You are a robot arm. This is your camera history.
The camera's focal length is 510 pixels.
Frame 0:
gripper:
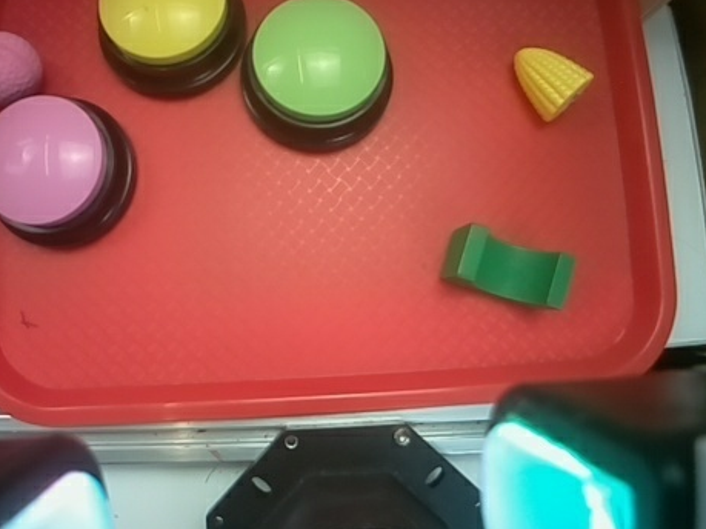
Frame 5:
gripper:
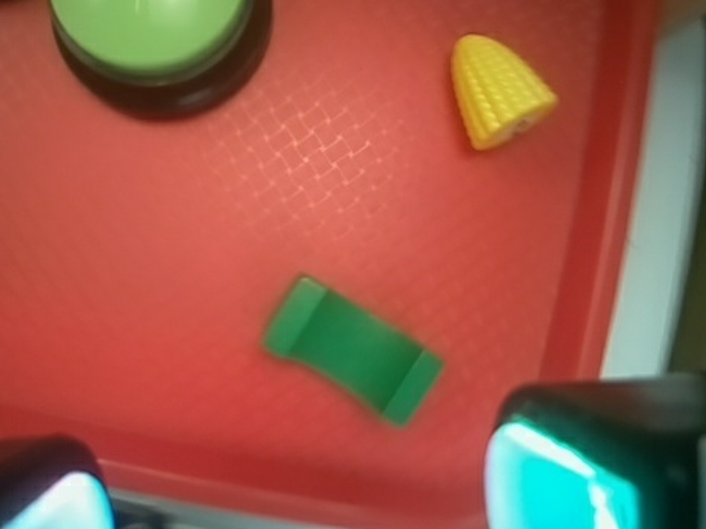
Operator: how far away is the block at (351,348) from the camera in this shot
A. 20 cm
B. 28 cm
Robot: A
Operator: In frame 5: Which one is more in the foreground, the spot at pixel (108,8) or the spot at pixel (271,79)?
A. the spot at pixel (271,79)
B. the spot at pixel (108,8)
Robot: B
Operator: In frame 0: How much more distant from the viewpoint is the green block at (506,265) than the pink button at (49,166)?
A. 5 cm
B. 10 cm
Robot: A
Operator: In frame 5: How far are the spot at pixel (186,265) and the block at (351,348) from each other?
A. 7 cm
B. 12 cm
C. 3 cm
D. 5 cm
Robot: A
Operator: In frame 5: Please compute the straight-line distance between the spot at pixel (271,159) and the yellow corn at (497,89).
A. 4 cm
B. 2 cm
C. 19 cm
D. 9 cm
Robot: D
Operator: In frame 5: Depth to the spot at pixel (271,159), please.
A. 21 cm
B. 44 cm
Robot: A
